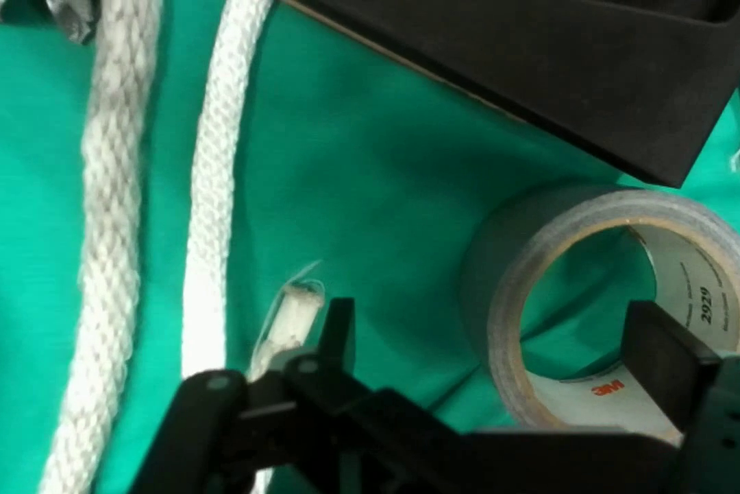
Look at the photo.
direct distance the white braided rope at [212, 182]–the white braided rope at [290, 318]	0.056 m
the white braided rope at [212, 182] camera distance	0.172 m
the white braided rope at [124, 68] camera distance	0.164 m
